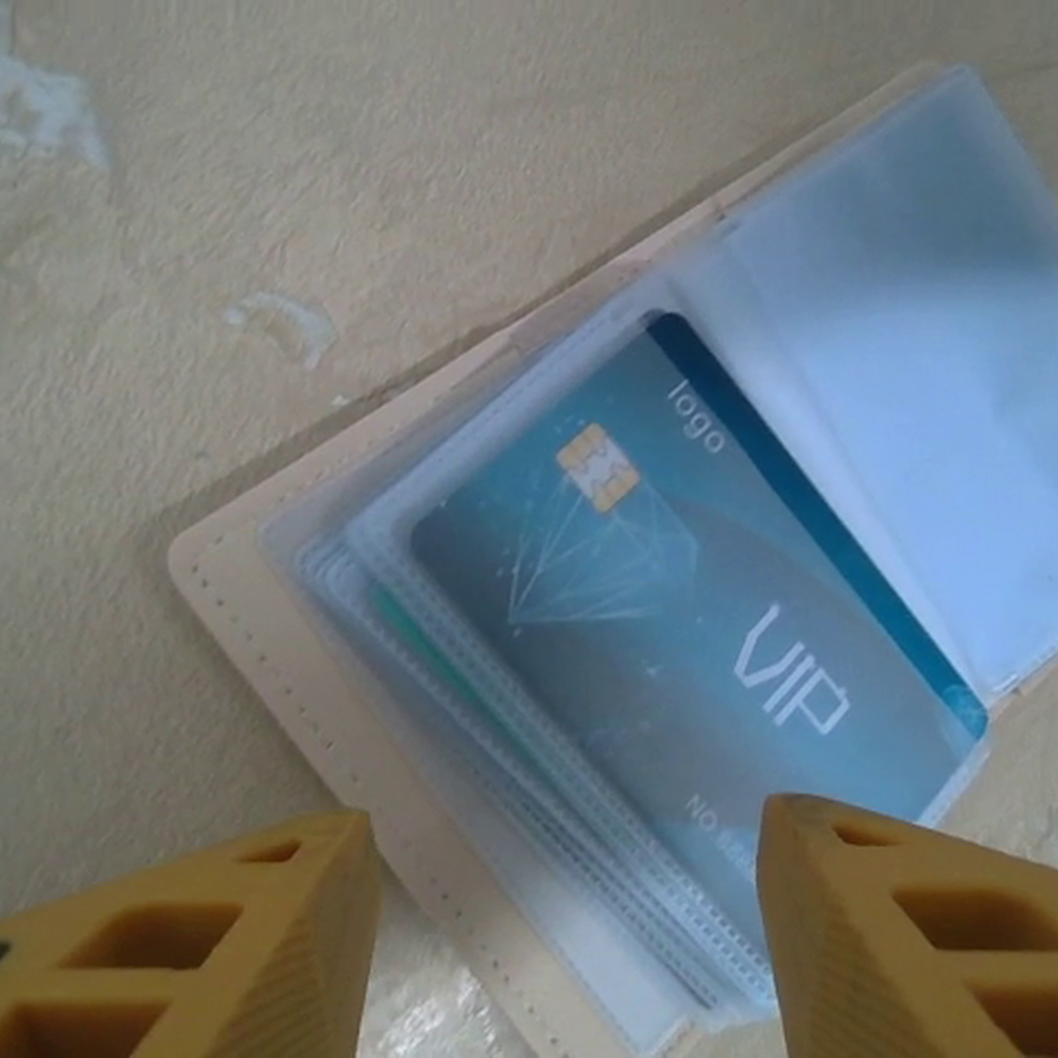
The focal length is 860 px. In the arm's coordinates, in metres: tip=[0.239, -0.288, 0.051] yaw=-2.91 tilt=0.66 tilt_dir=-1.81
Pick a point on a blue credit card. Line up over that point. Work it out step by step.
Blue credit card: pixel (646, 560)
Going straight down, the gripper lands at: (491, 788)
Gap right in the image ≈ 0.022 m
Gap up in the image ≈ 0.033 m
Image right, in the arm's axes = (cos(yaw), sin(yaw)) = (cos(-2.91), sin(-2.91)) = (-0.973, -0.230)
Image up, in the arm's axes = (-sin(yaw), cos(yaw)) = (0.230, -0.973)
Move = gap right * image right + gap up * image up = 0.022 * (-0.973, -0.230) + 0.033 * (0.230, -0.973) = (-0.014, -0.037) m
New position = tip + move = (0.239, -0.288) + (-0.014, -0.037) = (0.225, -0.325) m
Distance to move = sqrt((-0.014)^2 + (-0.037)^2) = 0.040 m
Already lined up (within 0.02 m)? 0.040 >= 0.02, so no
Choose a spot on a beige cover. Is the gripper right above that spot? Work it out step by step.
Beige cover: pixel (309, 682)
Going straight down, the gripper lands at: (491, 788)
Gap right in the image ≈ -0.025 m
Gap up in the image ≈ 0.015 m
Image right, in the arm's axes = (cos(yaw), sin(yaw)) = (cos(-2.91), sin(-2.91)) = (-0.973, -0.230)
Image up, in the arm's axes = (-sin(yaw), cos(yaw)) = (0.230, -0.973)
Move = gap right * image right + gap up * image up = -0.025 * (-0.973, -0.230) + 0.015 * (0.230, -0.973) = (0.028, -0.009) m
New position = tip + move = (0.239, -0.288) + (0.028, -0.009) = (0.267, -0.297) m
Distance to move = sqrt(0.028^2 + (-0.009)^2) = 0.029 m
Lined up (within 0.02 m)? 0.029 >= 0.02, so no
